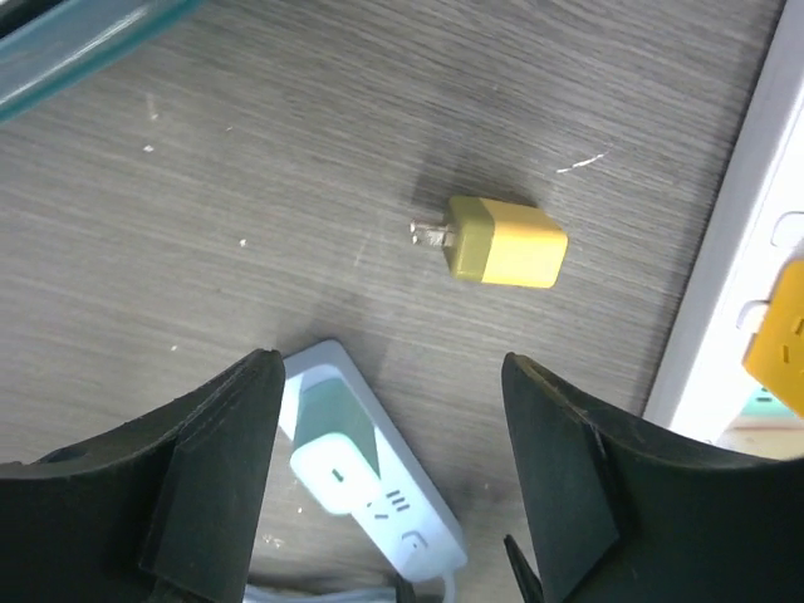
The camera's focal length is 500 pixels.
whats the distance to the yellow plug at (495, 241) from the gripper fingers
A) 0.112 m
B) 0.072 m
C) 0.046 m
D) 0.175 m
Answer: B
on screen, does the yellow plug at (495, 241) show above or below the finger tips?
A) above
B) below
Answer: A
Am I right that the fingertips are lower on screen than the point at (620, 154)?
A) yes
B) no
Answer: A
